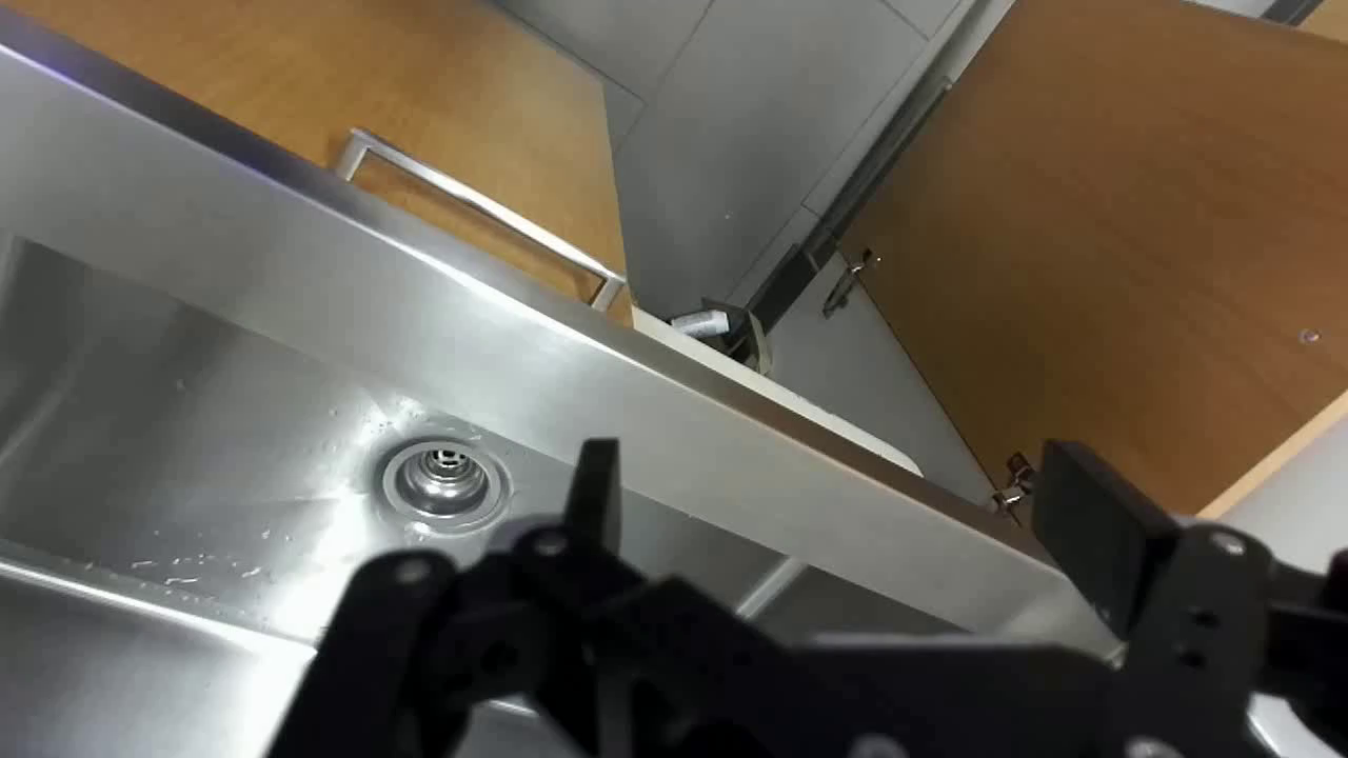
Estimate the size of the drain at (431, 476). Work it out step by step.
Actual size ~ 12.0 cm
Edge pixels: (392, 457), (499, 510)
Size in the image = sqrt((499 - 392)**2 + (510 - 457)**2) = 119 px
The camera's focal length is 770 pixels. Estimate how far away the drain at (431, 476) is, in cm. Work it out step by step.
Distance from the camera = focal length * actual size / size in the image = 770 * 12.0 / 119 = 77.6 cm
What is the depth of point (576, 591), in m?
0.104
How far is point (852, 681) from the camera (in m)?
0.082
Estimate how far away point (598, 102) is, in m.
0.928
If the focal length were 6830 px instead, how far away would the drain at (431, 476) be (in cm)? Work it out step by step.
Distance from the camera = focal length * actual size / size in the image = 6830 * 12.0 / 119 = 688.7 cm
